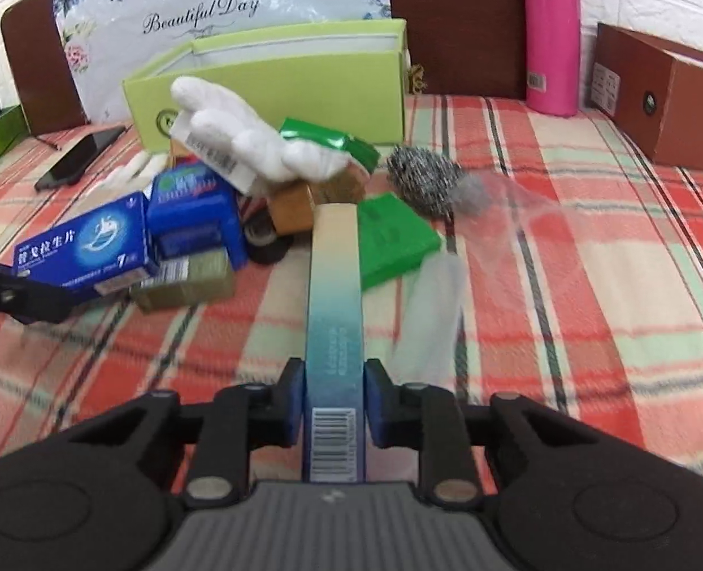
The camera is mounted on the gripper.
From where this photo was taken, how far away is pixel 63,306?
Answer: approx. 16.9 cm
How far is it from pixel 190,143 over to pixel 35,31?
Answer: approx. 56.1 cm
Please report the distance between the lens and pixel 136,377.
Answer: approx. 20.4 cm
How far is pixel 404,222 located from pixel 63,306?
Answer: approx. 20.1 cm
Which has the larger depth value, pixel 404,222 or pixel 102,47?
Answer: pixel 102,47
